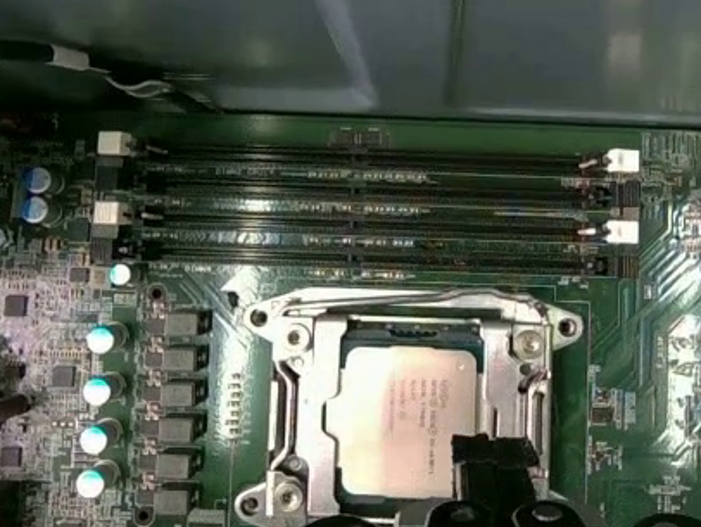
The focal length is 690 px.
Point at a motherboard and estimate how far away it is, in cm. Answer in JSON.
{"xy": [133, 287], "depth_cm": 20.8}
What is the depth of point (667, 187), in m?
0.214
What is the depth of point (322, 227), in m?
0.209
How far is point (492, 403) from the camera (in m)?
0.200
